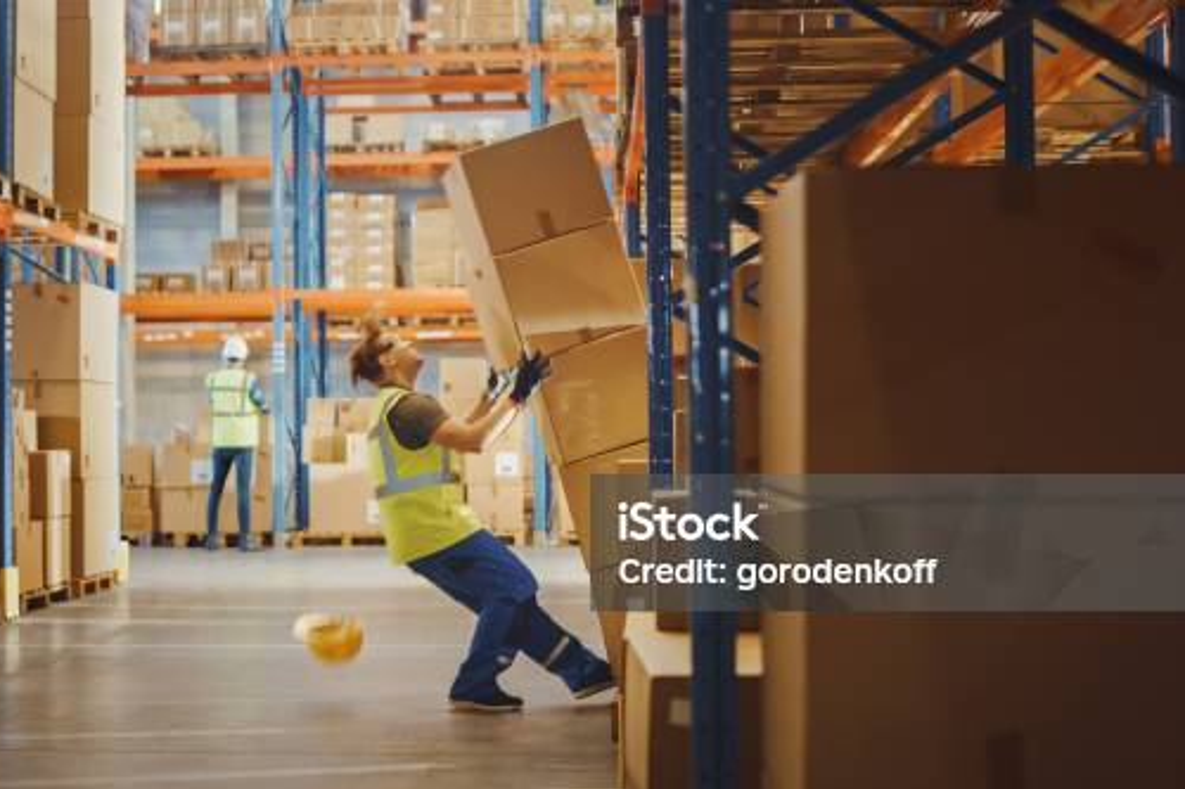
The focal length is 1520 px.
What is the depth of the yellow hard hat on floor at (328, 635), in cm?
649.2
